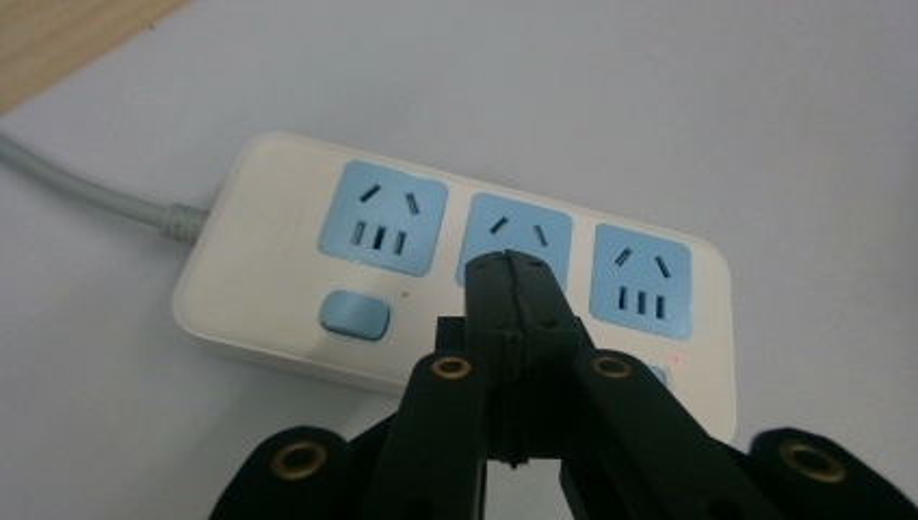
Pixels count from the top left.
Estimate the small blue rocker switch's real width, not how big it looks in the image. 0.4 inches
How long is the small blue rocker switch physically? 0.8 inches
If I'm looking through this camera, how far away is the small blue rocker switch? 5.2 inches
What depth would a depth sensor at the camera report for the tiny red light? 5.6 inches
